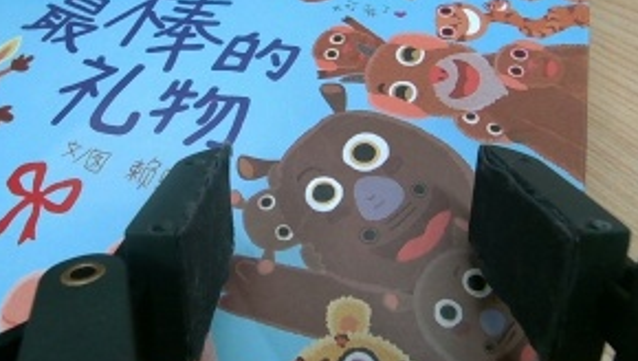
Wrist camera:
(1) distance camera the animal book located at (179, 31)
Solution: about 15.5cm
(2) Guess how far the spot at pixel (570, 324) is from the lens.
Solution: about 6.9cm
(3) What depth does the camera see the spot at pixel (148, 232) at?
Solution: about 6.6cm
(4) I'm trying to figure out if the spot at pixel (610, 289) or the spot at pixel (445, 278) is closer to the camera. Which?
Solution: the spot at pixel (610, 289)
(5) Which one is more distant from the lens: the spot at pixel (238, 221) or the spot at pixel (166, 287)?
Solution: the spot at pixel (238, 221)
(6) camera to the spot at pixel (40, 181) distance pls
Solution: about 12.8cm
